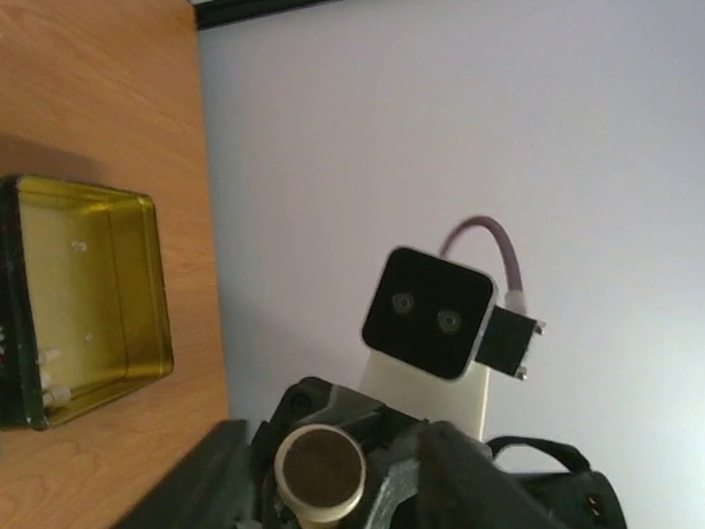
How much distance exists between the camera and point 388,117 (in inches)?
30.43

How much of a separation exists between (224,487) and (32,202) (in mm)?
407

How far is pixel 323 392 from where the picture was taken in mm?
186

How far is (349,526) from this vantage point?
0.104 m

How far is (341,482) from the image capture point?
9.7 centimetres

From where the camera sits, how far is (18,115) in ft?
1.301

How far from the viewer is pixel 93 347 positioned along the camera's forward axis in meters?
0.451

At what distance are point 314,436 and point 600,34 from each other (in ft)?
2.592

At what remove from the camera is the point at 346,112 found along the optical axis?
2.571 feet

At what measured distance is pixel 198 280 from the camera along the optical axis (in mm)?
674

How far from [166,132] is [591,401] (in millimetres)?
654

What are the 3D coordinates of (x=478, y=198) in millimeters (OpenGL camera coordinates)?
(176, 93, -749)

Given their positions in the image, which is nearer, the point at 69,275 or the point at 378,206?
the point at 69,275

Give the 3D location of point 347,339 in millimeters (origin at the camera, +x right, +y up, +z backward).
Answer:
(-7, -110, -771)

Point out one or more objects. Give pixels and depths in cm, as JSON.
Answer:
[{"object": "gold tin", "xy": [70, 298], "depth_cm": 43.1}]

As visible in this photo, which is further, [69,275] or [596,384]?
[596,384]

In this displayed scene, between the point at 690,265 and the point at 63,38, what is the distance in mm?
771

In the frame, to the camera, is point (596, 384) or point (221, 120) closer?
point (596, 384)
